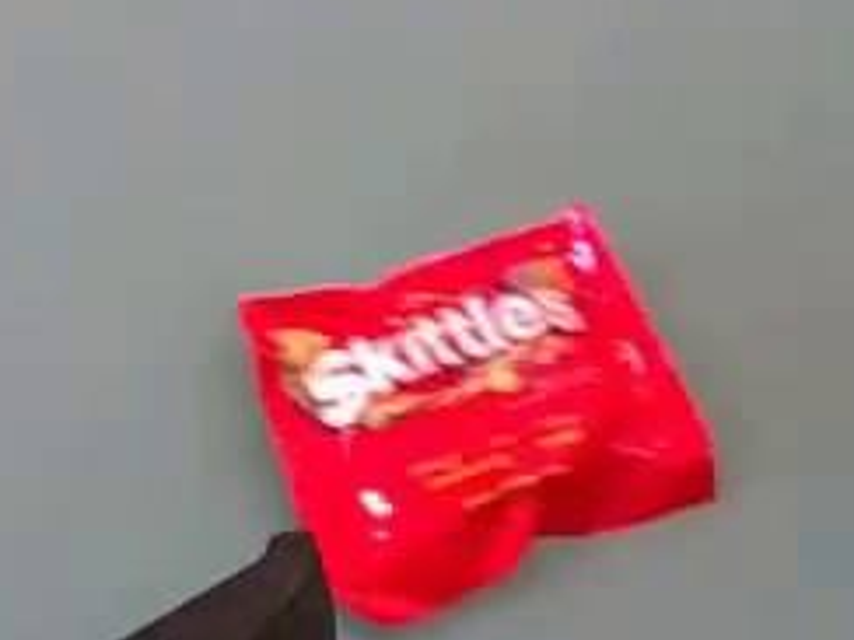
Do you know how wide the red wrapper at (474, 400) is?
7.9 cm
